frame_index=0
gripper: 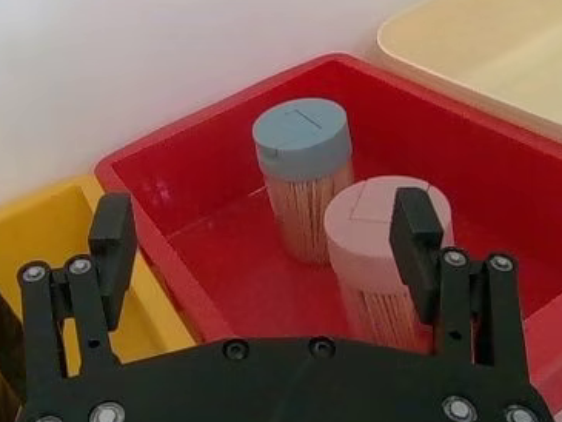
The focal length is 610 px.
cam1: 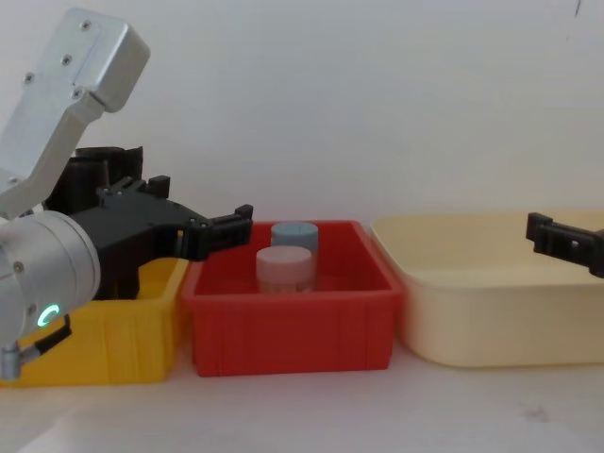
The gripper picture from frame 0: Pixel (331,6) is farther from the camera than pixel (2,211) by 6.8 centimetres.
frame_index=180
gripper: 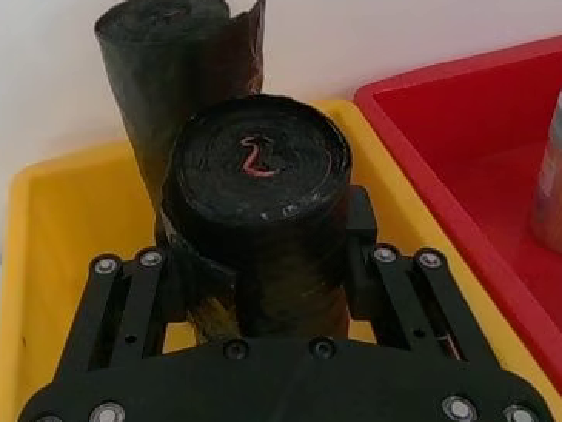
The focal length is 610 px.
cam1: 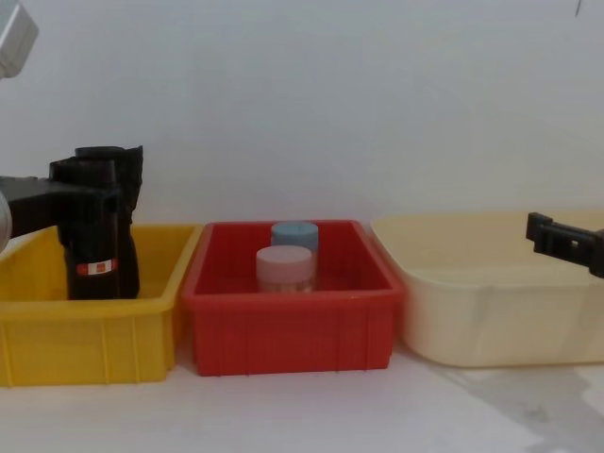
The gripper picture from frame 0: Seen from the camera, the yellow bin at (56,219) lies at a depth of 35.2 centimetres.
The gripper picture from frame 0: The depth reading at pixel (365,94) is 38.8 centimetres.
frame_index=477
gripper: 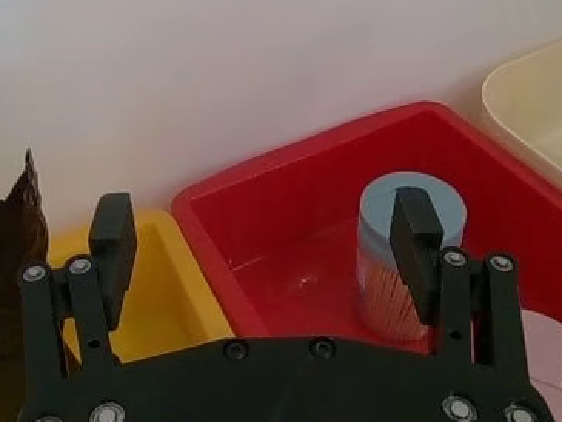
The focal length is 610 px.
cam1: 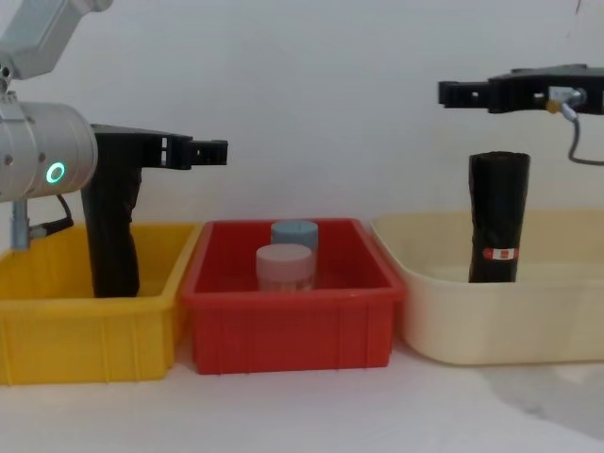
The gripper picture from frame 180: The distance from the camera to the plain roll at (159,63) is 19.4 centimetres.
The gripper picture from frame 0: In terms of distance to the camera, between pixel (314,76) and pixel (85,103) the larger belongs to pixel (314,76).
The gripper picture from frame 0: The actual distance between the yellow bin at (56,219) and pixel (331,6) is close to 23.1 centimetres.
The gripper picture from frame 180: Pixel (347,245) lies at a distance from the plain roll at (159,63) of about 8.6 centimetres.
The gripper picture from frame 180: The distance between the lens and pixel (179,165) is 15.4 centimetres.
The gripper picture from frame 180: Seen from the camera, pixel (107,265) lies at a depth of 15.5 centimetres.
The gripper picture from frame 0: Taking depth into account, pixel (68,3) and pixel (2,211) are 12.6 centimetres apart.
